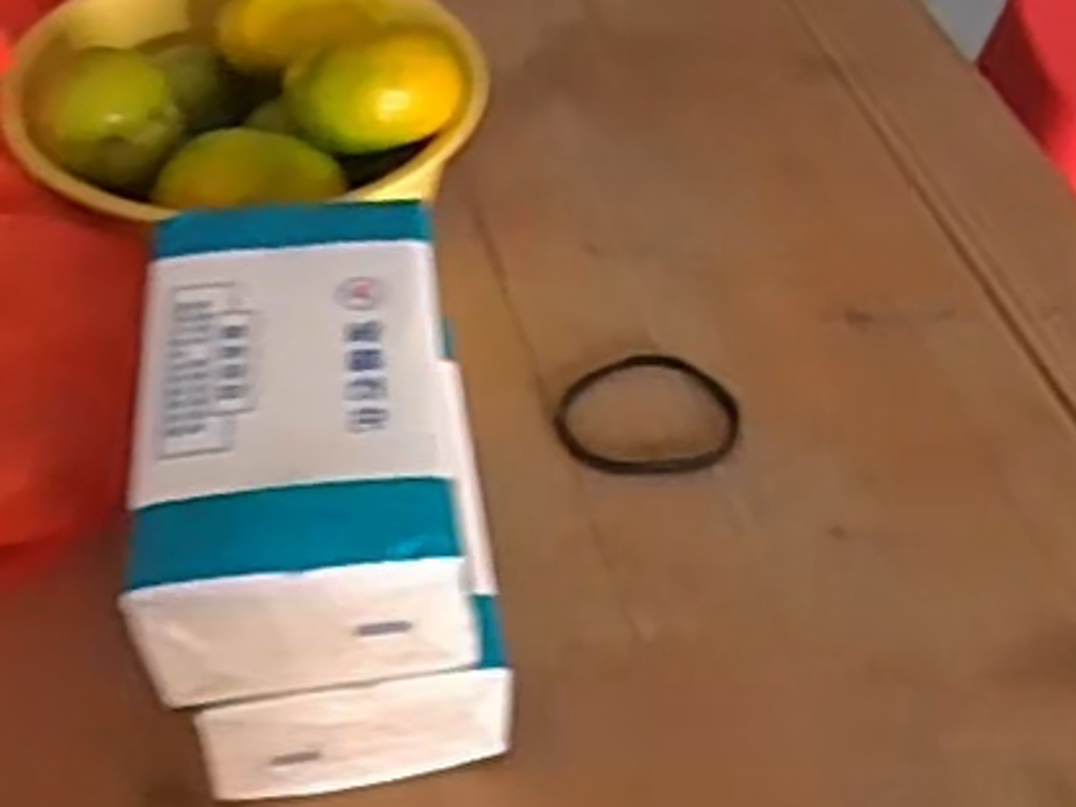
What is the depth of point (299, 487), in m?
0.435
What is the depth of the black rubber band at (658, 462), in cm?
60.4
